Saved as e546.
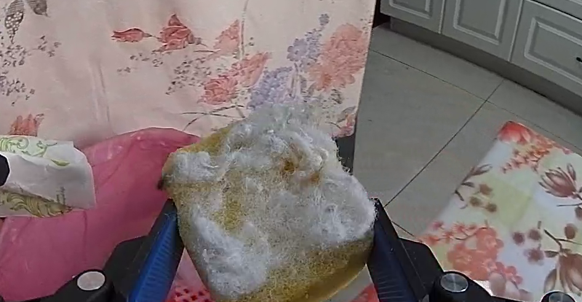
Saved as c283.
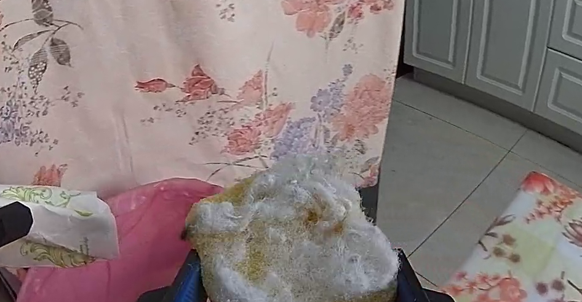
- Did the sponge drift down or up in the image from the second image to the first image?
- up
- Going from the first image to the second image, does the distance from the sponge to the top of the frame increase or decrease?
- increase
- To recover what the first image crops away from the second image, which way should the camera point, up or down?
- up
